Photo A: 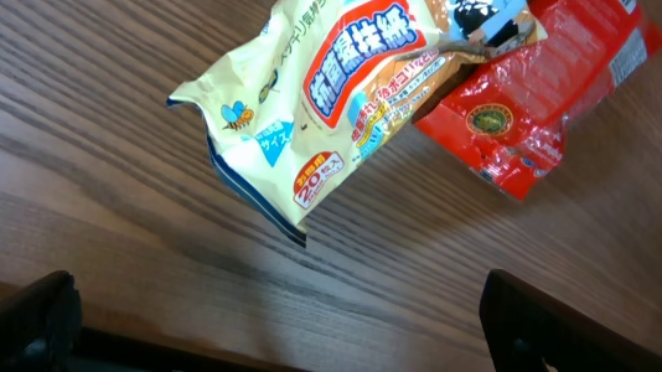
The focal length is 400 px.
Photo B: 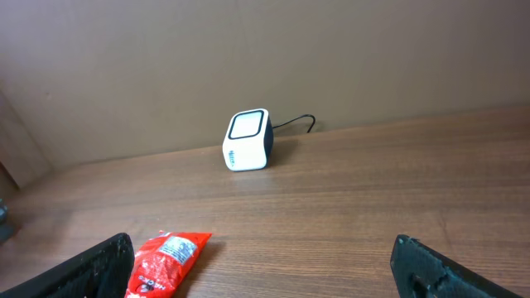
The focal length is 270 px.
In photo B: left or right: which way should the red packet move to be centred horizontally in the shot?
Right.
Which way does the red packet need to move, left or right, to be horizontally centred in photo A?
Left.
